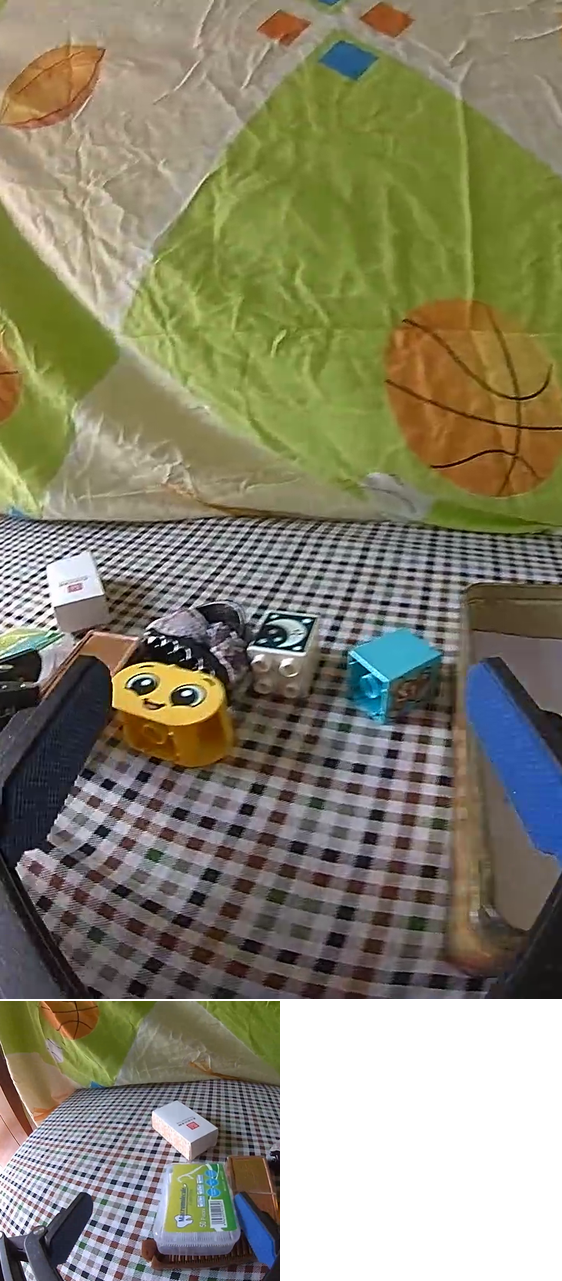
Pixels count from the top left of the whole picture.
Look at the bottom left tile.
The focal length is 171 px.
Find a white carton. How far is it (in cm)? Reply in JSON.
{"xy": [184, 1129], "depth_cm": 18.1}
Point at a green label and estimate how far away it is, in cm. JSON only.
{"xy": [195, 1206], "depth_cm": 10.5}
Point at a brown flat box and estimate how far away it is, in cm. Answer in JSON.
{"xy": [251, 1178], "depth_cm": 13.6}
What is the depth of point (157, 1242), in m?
0.09
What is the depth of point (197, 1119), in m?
0.19
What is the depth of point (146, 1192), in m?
0.16
